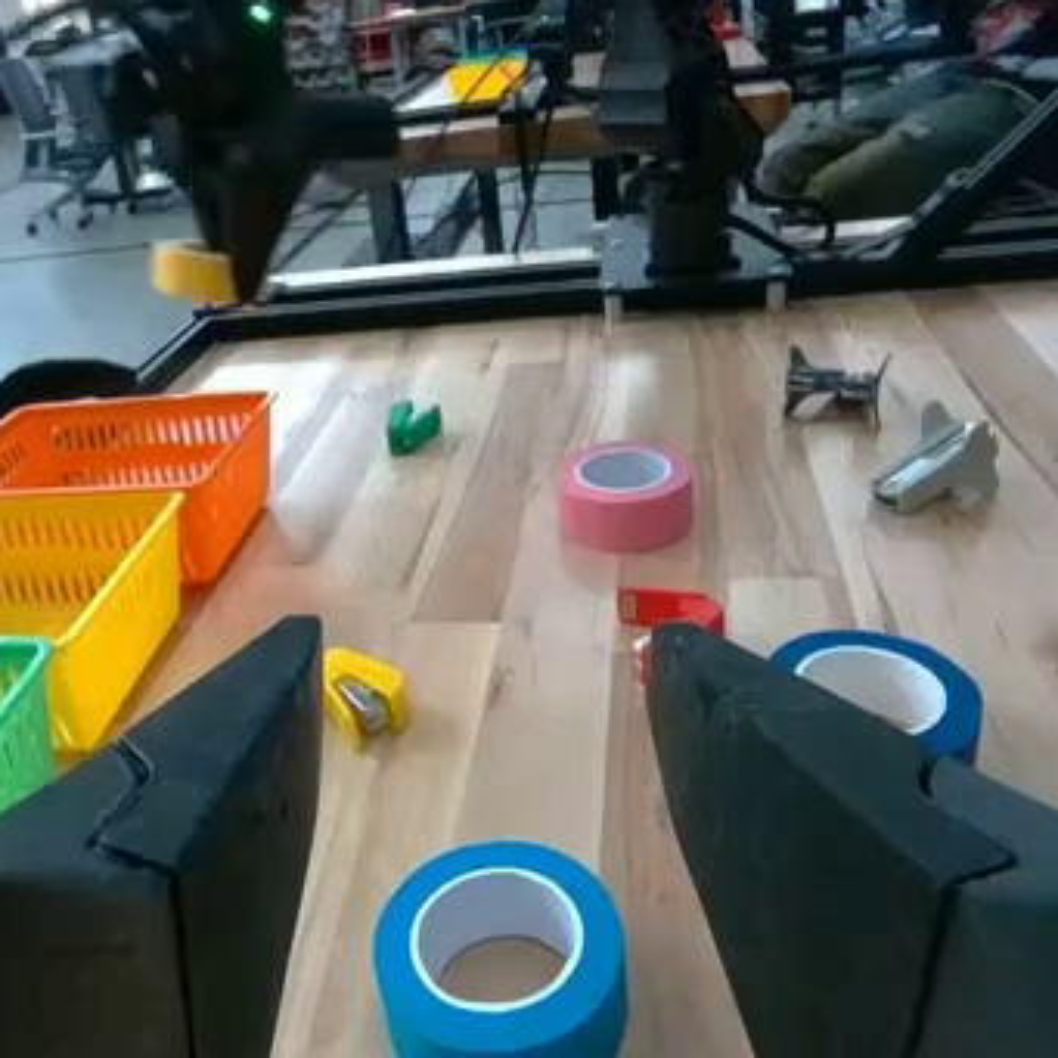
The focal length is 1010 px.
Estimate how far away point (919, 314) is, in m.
0.635
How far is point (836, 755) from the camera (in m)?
0.074
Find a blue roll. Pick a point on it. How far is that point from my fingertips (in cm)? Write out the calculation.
Where the fingertips would meet: at (491, 684), depth ~ 11.0 cm
Blue roll: at (504, 935), depth ~ 26.5 cm
Forward = object depth - fingertip depth = 26.5 - 11.0 = 15.5 cm
Right of the fingertips ~ 1.8 cm
Down from the fingertips ~ 9.4 cm
Total distance = sqrt(forward**2 + right**2 + down**2) = sqrt(15.5**2 + 1.8**2 + 9.4**2) = 18.2 cm
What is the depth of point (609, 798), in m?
0.314
